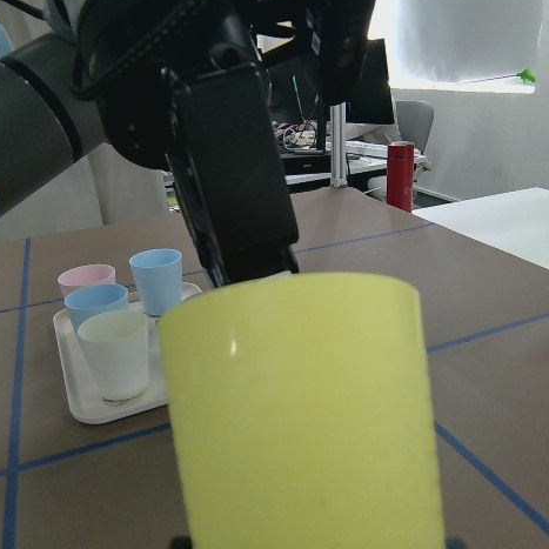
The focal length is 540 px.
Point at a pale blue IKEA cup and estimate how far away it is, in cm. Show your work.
Location: (156, 267)
Edges: (155, 249), (155, 315)
Apparent size = 315 - 249 = 66 px
Actual size ~ 10.2 cm
Distance from the camera = focal length * actual size / apparent size = 540 * 10.2 / 66 = 83.5 cm
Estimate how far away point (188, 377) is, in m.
0.14
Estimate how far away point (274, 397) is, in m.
0.13
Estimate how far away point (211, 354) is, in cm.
13.6
